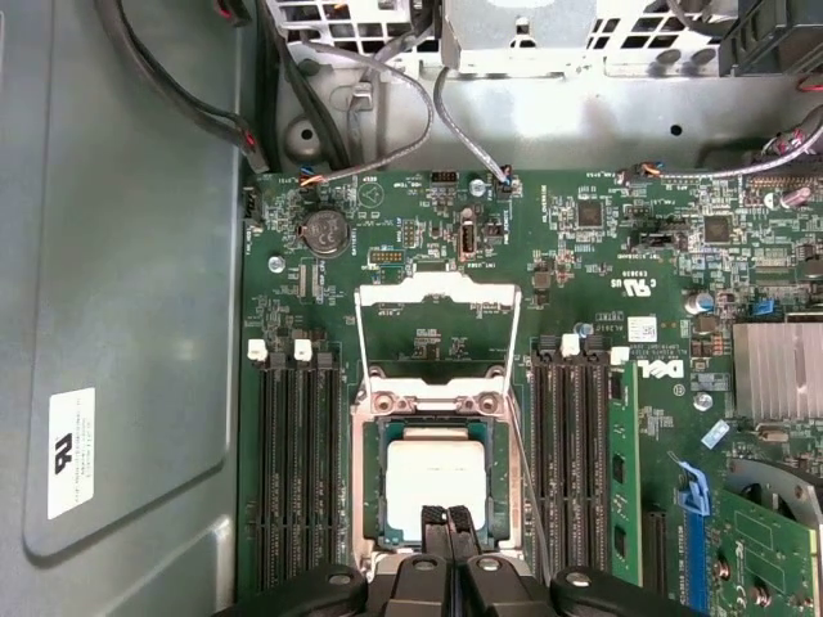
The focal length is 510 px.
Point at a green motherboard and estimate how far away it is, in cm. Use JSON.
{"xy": [641, 279], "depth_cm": 23.3}
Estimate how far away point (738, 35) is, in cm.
18.4
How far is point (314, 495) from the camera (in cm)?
22.9
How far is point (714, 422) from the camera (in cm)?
22.7
